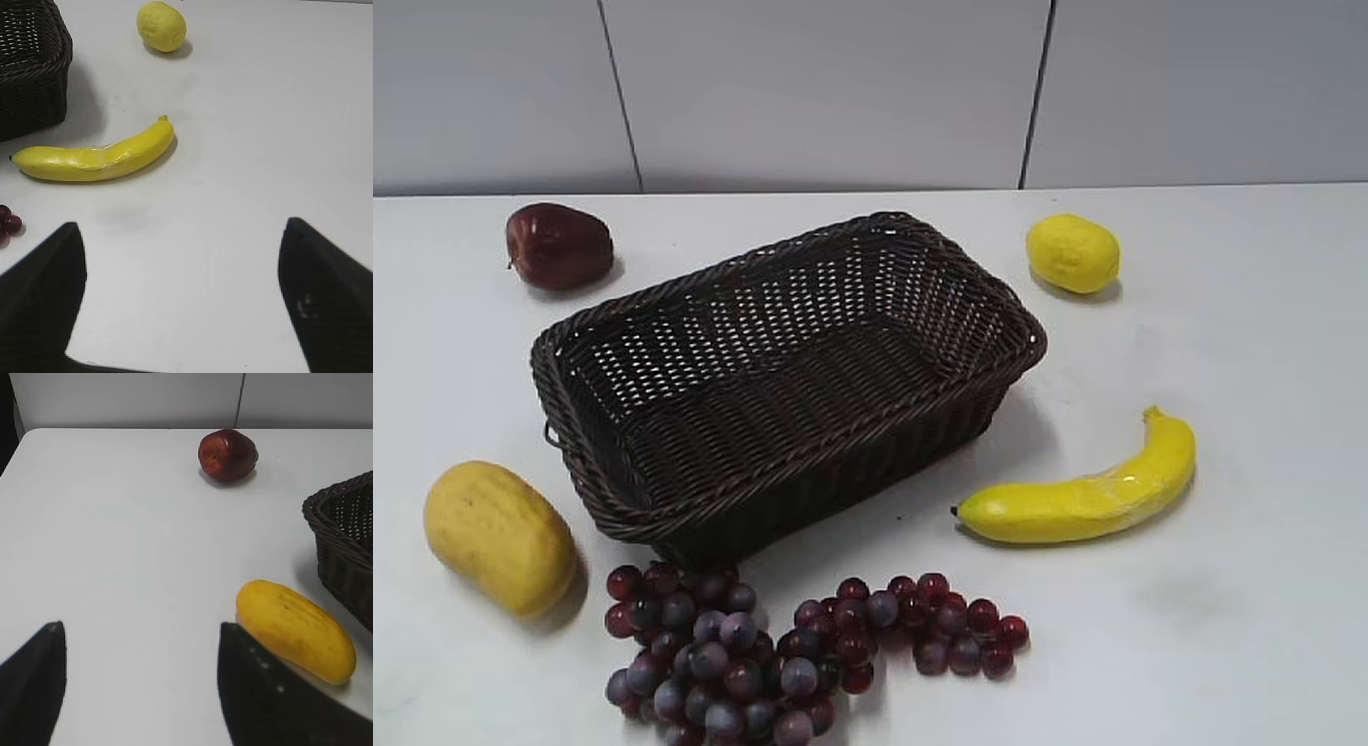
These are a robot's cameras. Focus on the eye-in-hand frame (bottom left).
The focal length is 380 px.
distance left right from fingers to the dark woven wicker basket located at <351, 540>, in meters? Answer: From here, 0.20 m to the right.
How far ahead, along the approach direction, is the dark woven wicker basket located at <351, 540> from the gripper fingers, in meters? Answer: Looks like 0.23 m.
